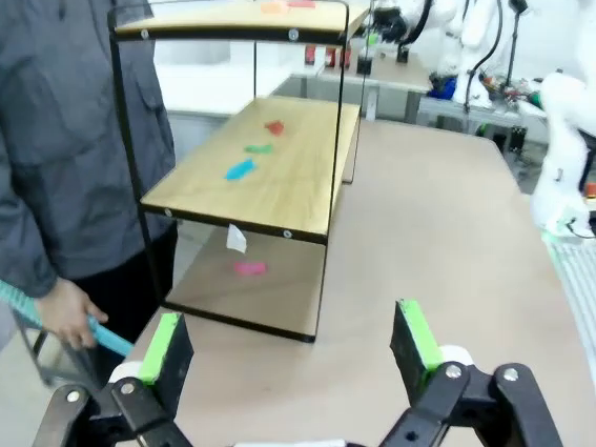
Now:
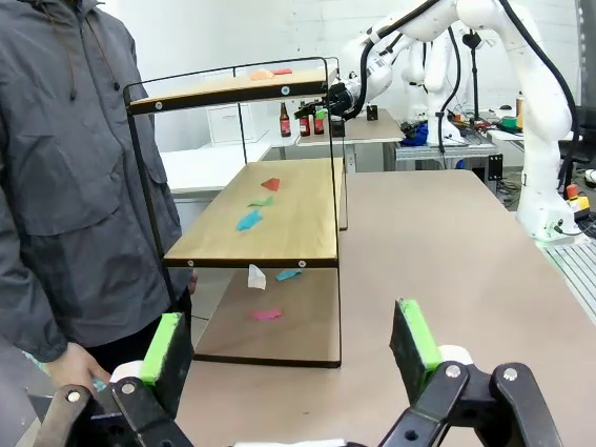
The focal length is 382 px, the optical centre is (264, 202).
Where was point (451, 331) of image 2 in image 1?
[438, 324]
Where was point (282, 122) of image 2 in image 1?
[307, 49]
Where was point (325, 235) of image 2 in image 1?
[319, 202]
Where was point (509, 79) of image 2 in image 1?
[548, 52]
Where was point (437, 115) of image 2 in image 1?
[469, 72]
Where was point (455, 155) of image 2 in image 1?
[479, 118]
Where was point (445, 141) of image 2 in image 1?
[472, 101]
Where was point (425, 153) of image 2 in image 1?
[449, 108]
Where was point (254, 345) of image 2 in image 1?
[230, 301]
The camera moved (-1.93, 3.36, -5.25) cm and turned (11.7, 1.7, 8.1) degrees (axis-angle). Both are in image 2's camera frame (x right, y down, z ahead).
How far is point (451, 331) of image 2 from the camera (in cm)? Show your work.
In image 1: (438, 324)
Lens distortion: too large to triangulate
Depth by eye: about 46.3 cm
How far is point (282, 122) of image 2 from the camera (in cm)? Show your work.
In image 1: (307, 49)
Lens distortion: too large to triangulate
Depth by eye: about 254.6 cm
